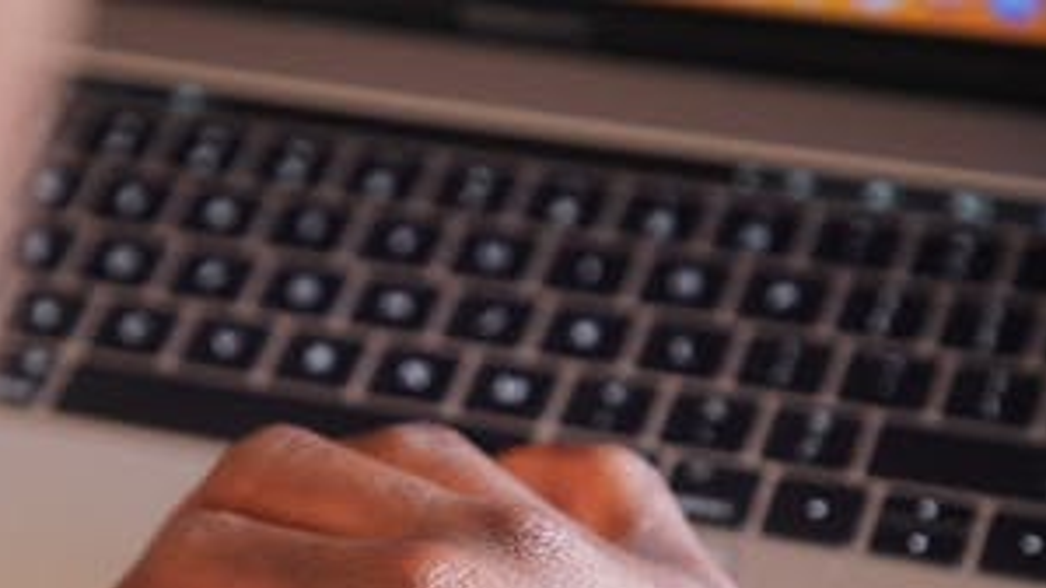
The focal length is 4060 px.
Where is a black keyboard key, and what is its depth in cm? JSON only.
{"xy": [208, 407], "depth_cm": 79.4}
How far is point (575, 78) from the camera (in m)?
0.859
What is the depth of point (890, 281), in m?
0.807
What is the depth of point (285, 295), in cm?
81.4
